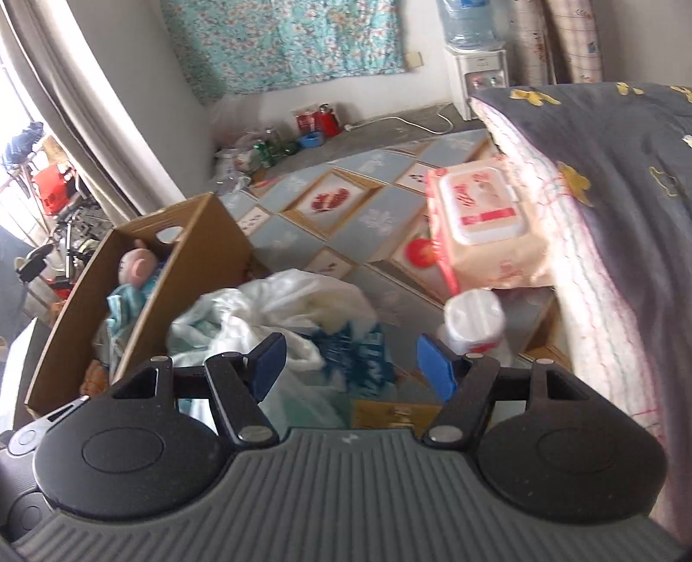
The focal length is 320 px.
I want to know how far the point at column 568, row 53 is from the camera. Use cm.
104.6cm

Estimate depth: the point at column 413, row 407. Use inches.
9.3in

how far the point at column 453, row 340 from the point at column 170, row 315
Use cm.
28.2cm

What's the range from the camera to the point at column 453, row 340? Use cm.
24.0cm

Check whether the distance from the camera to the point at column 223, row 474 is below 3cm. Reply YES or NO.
NO

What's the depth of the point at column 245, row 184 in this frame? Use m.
1.609m

